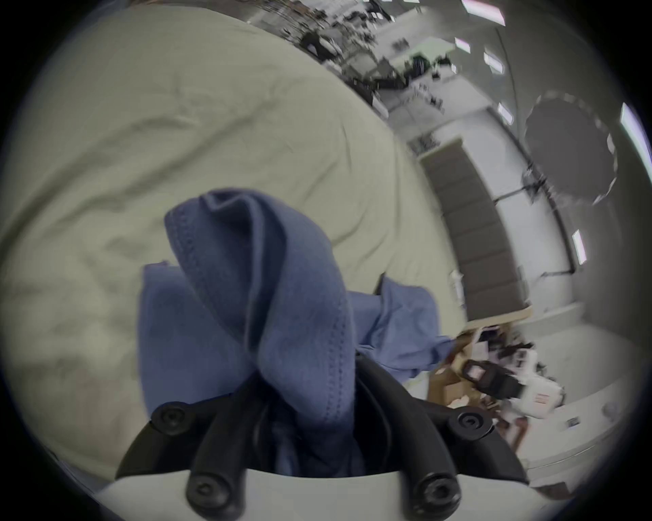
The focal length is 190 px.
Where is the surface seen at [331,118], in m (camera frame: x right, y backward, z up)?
(0.014, -0.373, 0.335)

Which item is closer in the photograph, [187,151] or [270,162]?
[187,151]

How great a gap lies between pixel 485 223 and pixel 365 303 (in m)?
1.033

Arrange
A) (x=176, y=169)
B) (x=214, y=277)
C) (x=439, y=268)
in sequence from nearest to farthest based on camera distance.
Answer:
(x=214, y=277), (x=176, y=169), (x=439, y=268)

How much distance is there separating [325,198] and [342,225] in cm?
4.4

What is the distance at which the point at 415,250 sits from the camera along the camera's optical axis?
1.522ft

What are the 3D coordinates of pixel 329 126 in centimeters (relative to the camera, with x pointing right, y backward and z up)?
(0.7, -34.6, 28.7)

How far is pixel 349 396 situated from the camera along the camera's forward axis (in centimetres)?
5.6

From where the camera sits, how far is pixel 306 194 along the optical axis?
234 mm

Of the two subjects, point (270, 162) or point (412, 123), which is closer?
point (270, 162)

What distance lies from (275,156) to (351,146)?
25.3 cm

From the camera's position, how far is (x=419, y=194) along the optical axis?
0.732 metres

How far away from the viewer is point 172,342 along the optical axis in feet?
0.308

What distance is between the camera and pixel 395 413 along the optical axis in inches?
1.94

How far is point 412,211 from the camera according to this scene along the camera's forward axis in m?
0.555

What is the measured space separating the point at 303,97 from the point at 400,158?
0.561 meters

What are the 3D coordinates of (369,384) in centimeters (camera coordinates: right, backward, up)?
(1.6, -6.1, -4.5)

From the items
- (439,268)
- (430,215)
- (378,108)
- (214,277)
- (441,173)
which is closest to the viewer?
(214,277)

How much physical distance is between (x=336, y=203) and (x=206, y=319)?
0.736ft

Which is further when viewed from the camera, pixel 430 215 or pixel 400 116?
pixel 400 116

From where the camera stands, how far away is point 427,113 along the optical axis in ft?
6.820

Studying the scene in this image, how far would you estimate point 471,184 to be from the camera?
866 millimetres
